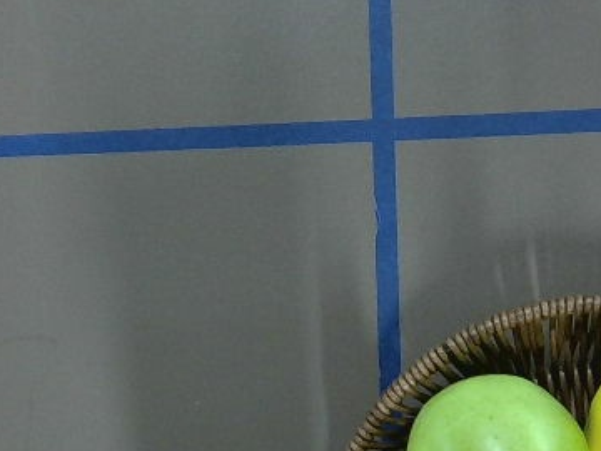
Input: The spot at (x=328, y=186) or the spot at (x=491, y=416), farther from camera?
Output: I think the spot at (x=328, y=186).
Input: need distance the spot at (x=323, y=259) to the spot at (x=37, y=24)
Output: About 6.8 in, straight-line.
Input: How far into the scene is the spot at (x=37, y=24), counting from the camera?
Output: 14.3 in, roughly.
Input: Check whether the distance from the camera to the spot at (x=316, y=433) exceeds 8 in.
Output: yep
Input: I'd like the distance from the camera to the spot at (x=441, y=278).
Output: Roughly 13.5 in.
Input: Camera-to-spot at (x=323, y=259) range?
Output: Roughly 13.8 in.
